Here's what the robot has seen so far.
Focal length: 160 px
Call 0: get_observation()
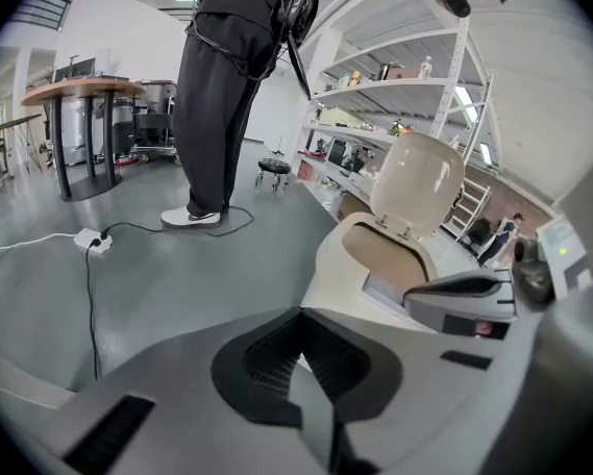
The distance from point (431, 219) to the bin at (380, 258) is 15.5cm.
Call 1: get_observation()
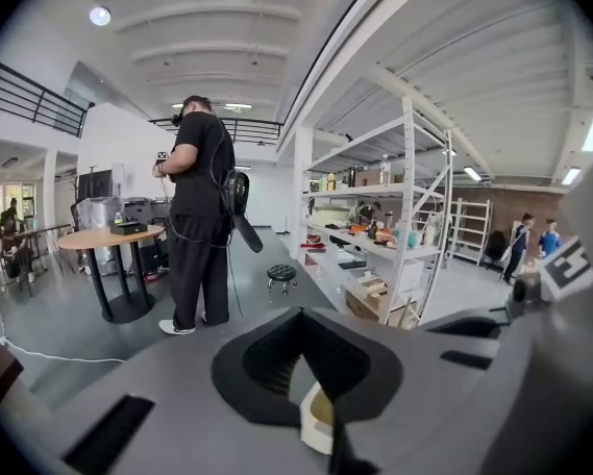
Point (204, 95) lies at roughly 446.0cm from the camera.
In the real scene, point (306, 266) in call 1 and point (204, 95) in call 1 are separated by 753.1cm, point to point.
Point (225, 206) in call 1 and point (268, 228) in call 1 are 475.6cm apart.
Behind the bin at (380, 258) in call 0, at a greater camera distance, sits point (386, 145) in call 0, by 61.9cm.
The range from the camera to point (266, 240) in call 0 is 81.3cm.
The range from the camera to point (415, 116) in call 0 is 101.7cm.
